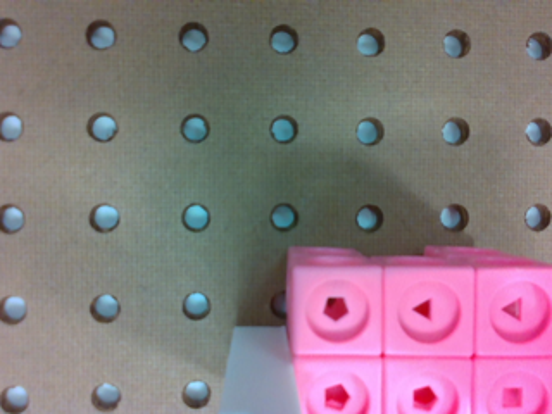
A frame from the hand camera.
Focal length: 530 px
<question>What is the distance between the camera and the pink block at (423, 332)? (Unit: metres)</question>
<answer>About 0.109 metres.</answer>
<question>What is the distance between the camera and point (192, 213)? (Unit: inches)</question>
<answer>Maybe 5.7 inches.</answer>
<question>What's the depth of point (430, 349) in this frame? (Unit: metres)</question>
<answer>Estimated at 0.109 metres.</answer>
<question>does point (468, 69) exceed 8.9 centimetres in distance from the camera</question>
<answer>yes</answer>
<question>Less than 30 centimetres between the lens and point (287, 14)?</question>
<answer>yes</answer>
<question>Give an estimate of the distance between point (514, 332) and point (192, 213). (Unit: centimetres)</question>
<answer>About 8.4 centimetres.</answer>
